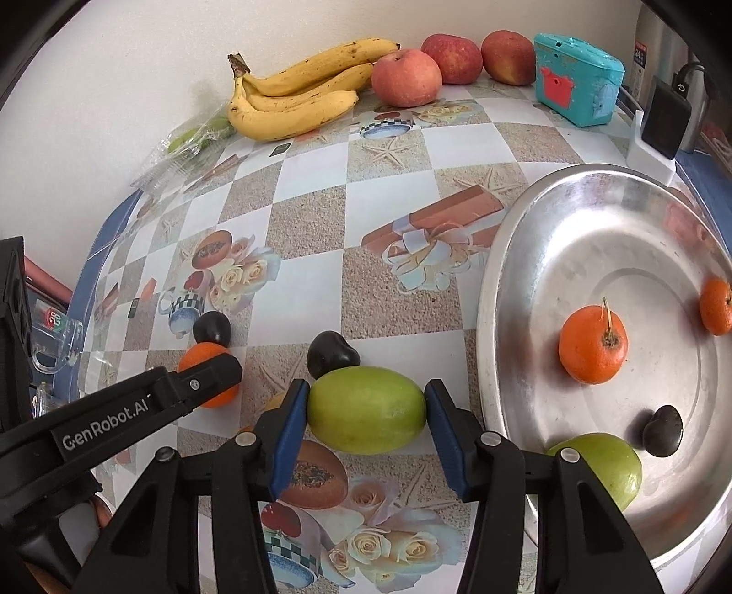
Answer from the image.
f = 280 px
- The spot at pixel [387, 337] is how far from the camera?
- 14.7 centimetres.
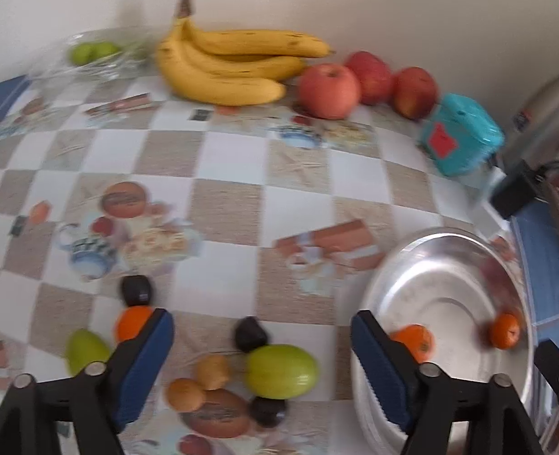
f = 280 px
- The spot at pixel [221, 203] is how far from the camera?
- 24.5 centimetres.
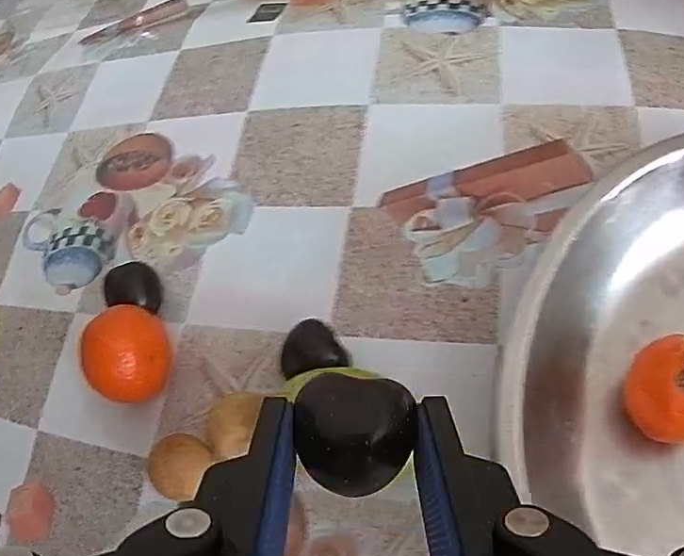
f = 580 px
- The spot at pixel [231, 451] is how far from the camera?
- 19.6 centimetres.
